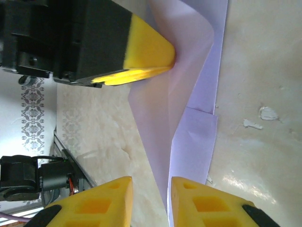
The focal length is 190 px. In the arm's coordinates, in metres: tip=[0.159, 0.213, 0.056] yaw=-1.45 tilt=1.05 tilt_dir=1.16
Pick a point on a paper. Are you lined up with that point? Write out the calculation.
Paper: pixel (189, 95)
Spot straight below the gripper: (213, 169)
Error right in the image ≈ -0.020 m
Error up in the image ≈ 0.050 m
Image right, in the arm's axes = (cos(yaw), sin(yaw)) = (cos(-1.45), sin(-1.45)) = (0.121, -0.993)
Image up, in the arm's axes = (-sin(yaw), cos(yaw)) = (0.993, 0.121)
Move = error right × image right + error up × image up = -0.020 × (0.121, -0.993) + 0.050 × (0.993, 0.121) = (0.047, 0.026) m
New position = tip + move = (0.159, 0.213) + (0.047, 0.026) = (0.206, 0.239) m
Length of the move = √(0.047² + 0.026²) = 0.054 m
Lined up (within 0.02 m)? 0.054 ≥ 0.02, so no
